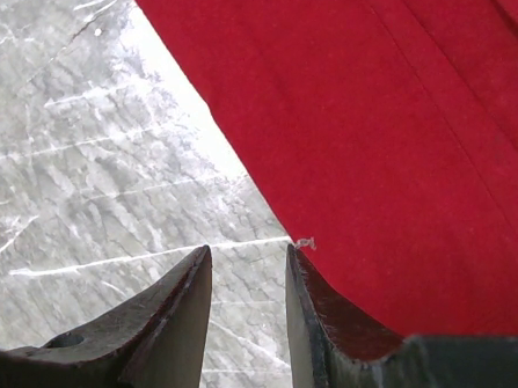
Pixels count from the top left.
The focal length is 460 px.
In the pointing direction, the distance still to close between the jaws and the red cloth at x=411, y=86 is 10.4 cm.
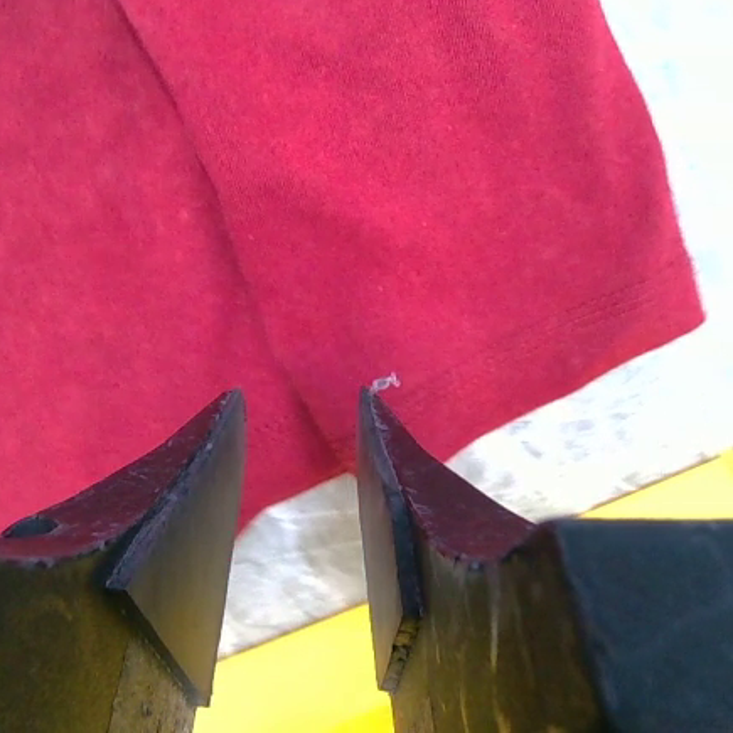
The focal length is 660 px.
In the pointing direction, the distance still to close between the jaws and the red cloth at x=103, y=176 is 5.4 cm.
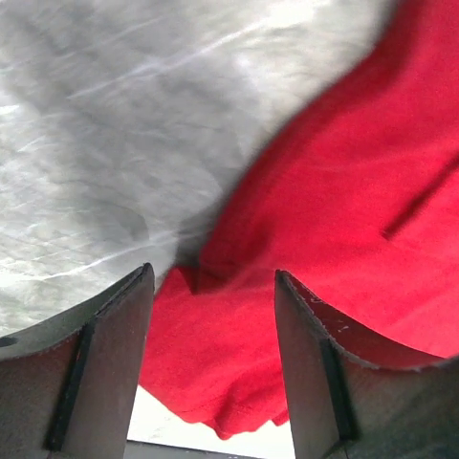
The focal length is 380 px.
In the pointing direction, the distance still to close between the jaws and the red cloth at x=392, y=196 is 3.7 cm.
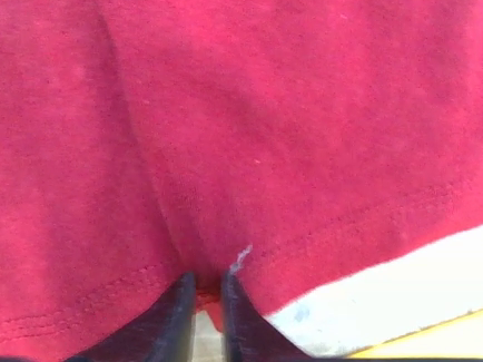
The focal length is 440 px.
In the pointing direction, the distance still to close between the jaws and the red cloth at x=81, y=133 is 1.8 cm.
